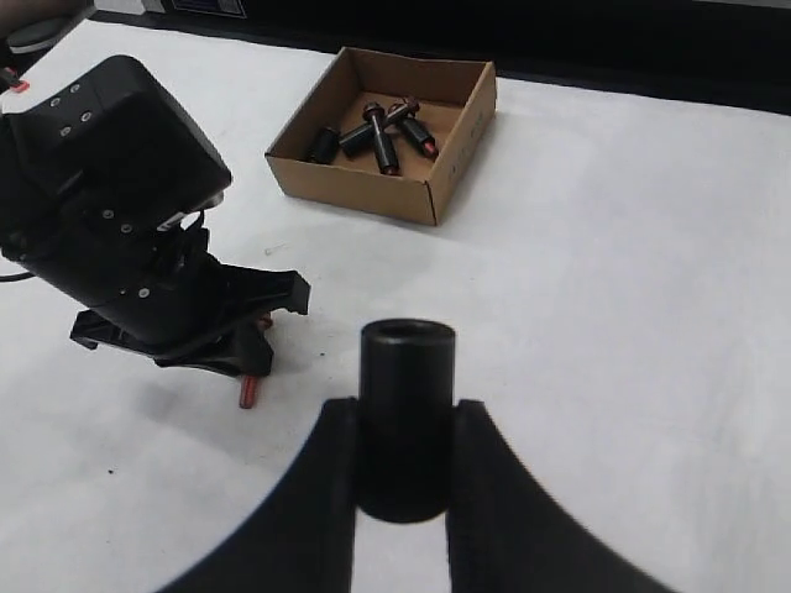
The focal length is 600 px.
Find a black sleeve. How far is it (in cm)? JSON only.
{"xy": [407, 358], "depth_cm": 10.5}
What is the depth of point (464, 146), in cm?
51.5
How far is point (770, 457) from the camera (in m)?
0.36
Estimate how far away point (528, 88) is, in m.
0.58
